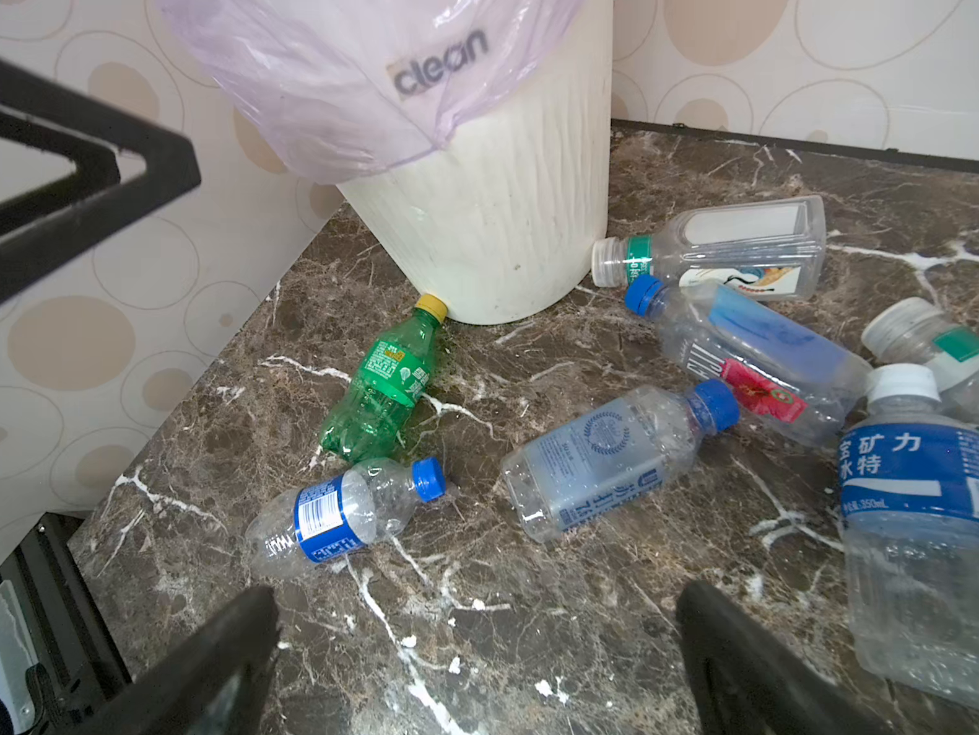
After turning the image a quarter turn counterclockwise, would the blue-capped bottle at (335, 517) sit above or below the blue-labelled bottle at (942, 626)?
Answer: below
If the photo were rotated a quarter turn clockwise, would the blue-labelled bottle at (942, 626) end up nearer the bottom or top?
Answer: bottom
Would swinging the camera left bring the blue-capped bottle at (335, 517) closer to the middle of the image?
Answer: yes
